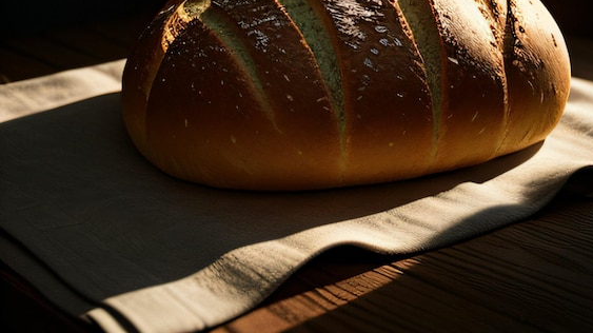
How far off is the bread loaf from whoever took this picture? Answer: ~71.8 centimetres
